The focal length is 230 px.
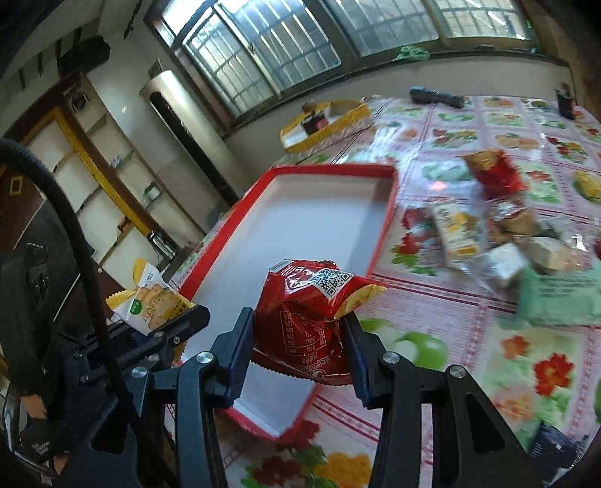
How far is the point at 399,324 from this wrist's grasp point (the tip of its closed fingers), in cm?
8.4

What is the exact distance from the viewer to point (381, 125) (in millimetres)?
359

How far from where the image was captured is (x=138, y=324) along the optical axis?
11.7 cm

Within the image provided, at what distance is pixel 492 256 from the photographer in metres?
0.133

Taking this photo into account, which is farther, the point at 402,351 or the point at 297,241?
the point at 297,241

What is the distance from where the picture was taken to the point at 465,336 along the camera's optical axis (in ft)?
0.403

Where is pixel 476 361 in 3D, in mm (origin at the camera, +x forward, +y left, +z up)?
(107, -119, -72)

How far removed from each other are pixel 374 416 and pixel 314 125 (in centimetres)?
45.4

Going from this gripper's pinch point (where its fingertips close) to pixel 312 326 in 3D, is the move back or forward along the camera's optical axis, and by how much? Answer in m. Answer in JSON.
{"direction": "back", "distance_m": 0.030}

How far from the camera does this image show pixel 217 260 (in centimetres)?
27.6

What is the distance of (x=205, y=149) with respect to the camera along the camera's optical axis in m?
1.584

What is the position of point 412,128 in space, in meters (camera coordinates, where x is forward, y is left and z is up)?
(0.334, -0.207, 0.226)

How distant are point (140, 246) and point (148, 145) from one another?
2.837 feet

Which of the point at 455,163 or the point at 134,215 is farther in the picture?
the point at 134,215

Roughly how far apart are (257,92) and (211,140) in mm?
560

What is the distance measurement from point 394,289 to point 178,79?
220.7 centimetres

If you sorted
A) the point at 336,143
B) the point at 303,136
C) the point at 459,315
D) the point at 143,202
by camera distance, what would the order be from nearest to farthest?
the point at 459,315 < the point at 336,143 < the point at 303,136 < the point at 143,202

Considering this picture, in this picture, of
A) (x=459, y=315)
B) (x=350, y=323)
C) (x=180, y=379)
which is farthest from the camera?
(x=459, y=315)

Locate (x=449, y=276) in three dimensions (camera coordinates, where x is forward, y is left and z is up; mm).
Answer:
(160, -125, -18)

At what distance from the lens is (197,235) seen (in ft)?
6.521

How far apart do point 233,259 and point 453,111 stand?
529 millimetres

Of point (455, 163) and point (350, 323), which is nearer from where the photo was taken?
point (350, 323)

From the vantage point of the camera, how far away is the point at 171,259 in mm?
1570

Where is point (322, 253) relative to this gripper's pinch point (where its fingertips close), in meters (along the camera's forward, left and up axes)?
(0.097, -0.023, 0.037)

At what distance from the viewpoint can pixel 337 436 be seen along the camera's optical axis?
0.394ft

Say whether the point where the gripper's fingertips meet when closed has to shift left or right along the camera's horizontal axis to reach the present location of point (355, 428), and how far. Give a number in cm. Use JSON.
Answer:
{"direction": "right", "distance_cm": 3.7}

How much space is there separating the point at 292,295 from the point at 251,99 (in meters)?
2.088
